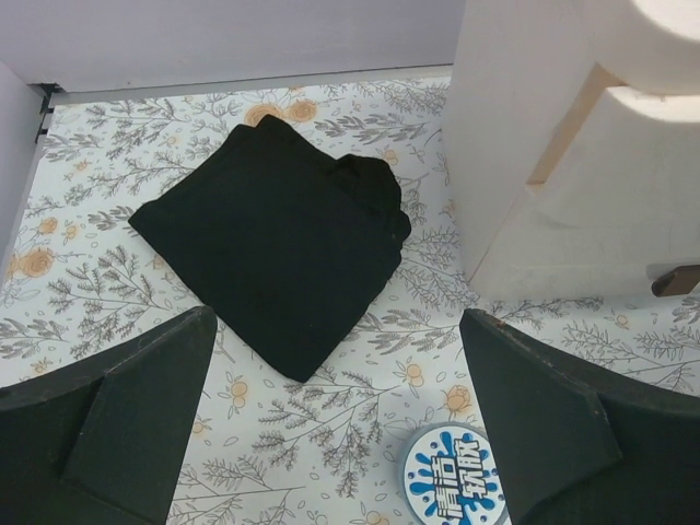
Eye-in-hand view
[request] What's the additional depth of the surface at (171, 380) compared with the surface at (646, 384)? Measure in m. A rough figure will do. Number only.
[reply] 0.03
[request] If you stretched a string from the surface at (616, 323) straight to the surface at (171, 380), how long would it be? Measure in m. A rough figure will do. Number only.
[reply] 0.34
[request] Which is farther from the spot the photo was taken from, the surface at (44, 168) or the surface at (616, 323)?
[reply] surface at (44, 168)
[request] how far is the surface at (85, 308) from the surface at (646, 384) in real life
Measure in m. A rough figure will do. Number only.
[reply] 0.41
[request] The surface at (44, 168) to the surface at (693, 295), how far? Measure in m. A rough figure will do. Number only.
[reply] 0.61
